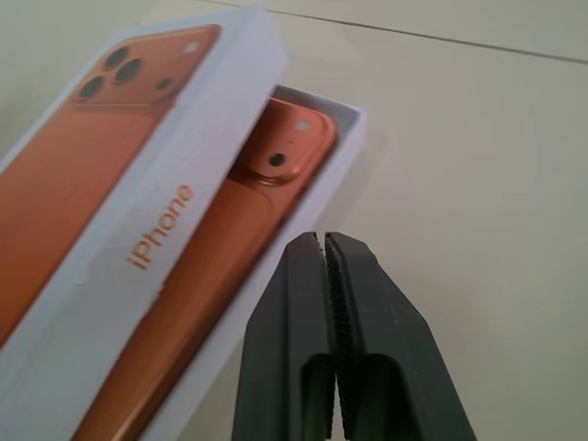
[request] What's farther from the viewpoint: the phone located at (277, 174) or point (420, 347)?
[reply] the phone located at (277, 174)
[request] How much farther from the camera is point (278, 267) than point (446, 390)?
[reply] 0.021m
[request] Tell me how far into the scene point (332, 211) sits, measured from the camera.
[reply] 0.167m
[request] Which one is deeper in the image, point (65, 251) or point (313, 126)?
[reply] point (313, 126)
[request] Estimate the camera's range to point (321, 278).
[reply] 0.072m
